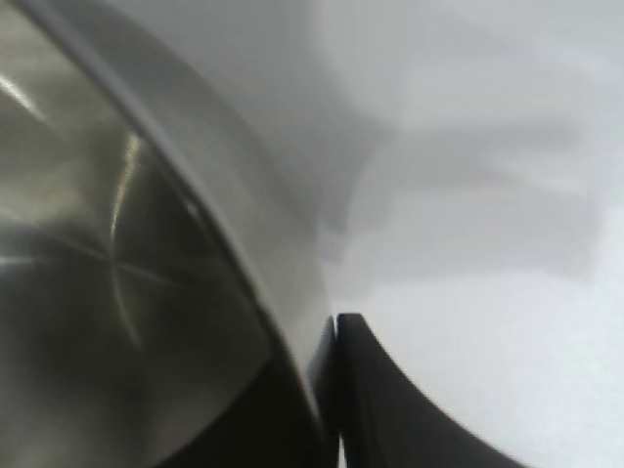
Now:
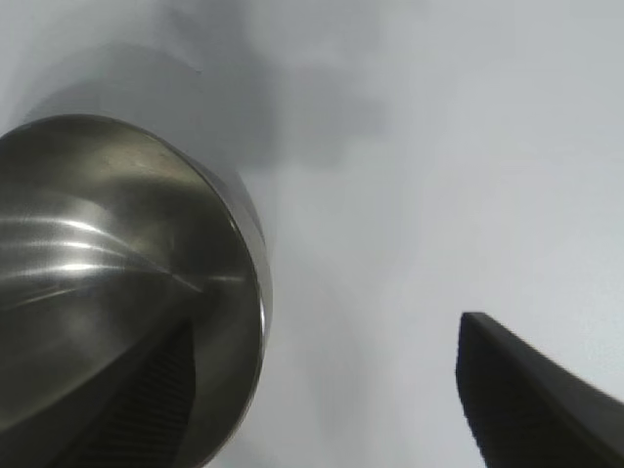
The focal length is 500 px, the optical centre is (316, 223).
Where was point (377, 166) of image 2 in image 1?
out of view
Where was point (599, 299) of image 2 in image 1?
out of view
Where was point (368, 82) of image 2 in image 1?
out of view
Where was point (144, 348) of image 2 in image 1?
on the gripper
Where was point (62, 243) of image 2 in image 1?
out of view
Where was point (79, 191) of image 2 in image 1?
out of view
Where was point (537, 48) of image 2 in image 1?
out of view
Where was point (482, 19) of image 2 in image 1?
out of view
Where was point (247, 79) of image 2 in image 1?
out of view
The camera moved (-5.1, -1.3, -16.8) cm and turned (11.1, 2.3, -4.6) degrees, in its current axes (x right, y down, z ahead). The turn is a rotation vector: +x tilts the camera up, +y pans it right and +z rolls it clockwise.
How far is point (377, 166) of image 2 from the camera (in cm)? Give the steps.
Match in image 1: out of view, so can't triangulate
Depth by eye ≈ 31.7 cm
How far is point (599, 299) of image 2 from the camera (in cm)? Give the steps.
Match in image 1: out of view, so can't triangulate
Depth by eye ≈ 29.6 cm
